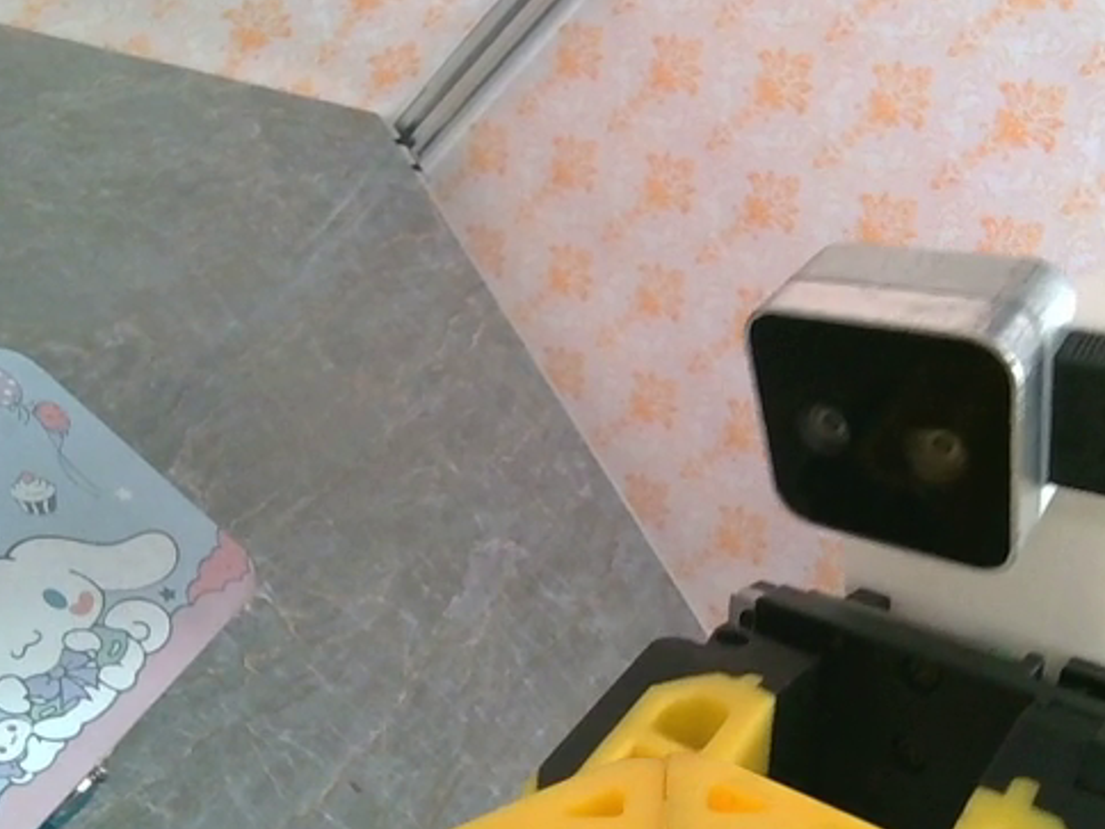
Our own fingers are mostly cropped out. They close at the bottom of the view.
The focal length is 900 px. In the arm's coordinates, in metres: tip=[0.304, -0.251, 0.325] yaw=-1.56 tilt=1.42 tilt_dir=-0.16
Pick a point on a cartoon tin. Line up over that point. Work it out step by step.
Cartoon tin: pixel (46, 581)
Where the gripper would land: below the image
Offset right in the image ≈ -0.046 m
Offset up in the image ≈ 0.153 m
Image right, in the arm's axes = (cos(yaw), sin(yaw)) = (cos(-1.56), sin(-1.56)) = (0.011, -1.000)
Image up, in the arm's axes = (-sin(yaw), cos(yaw)) = (1.000, 0.011)
Move = offset right × image right + offset up × image up = -0.046 × (0.011, -1.000) + 0.153 × (1.000, 0.011) = (0.152, 0.048) m
Target = tip + move = (0.304, -0.251) + (0.152, 0.048) = (0.456, -0.203) m
Length of the move = √(0.152² + 0.048²) = 0.159 m
Lined up to begin with (within 0.02 m)? 0.159 ≥ 0.02, so no
